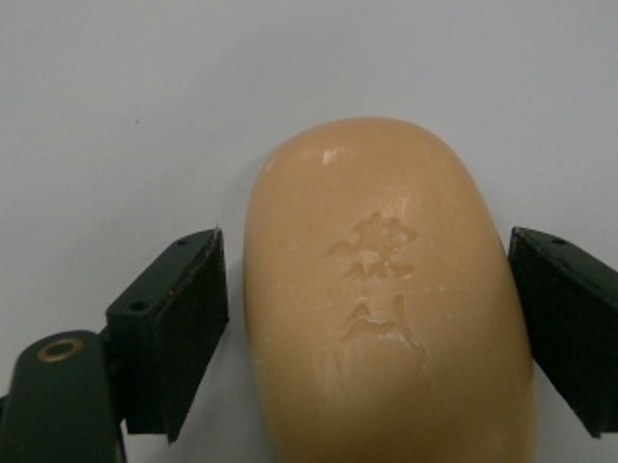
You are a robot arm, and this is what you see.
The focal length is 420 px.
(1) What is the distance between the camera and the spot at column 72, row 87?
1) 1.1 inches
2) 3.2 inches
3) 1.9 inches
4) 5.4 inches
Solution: 4
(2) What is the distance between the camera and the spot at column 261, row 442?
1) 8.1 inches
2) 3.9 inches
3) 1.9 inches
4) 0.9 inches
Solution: 2
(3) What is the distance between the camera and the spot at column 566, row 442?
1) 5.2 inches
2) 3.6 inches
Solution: 2
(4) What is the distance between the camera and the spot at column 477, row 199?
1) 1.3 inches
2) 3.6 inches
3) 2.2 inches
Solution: 2
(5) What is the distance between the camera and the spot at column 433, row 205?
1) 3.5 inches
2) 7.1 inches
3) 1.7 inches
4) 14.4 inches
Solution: 1
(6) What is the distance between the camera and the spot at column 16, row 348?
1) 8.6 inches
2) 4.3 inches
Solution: 2
